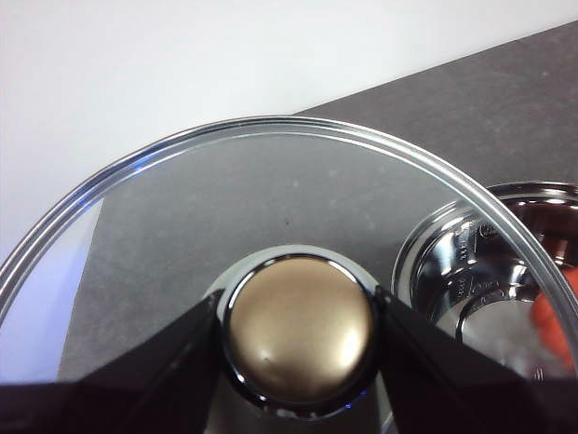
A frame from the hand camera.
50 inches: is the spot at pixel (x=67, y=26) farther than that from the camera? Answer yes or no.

no

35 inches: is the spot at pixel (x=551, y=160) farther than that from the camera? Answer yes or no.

no

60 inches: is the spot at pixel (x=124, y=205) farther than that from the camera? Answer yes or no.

no

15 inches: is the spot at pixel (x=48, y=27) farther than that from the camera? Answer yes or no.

yes

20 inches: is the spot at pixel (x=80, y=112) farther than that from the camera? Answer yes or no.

yes

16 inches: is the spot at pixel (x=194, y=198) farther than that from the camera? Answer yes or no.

yes

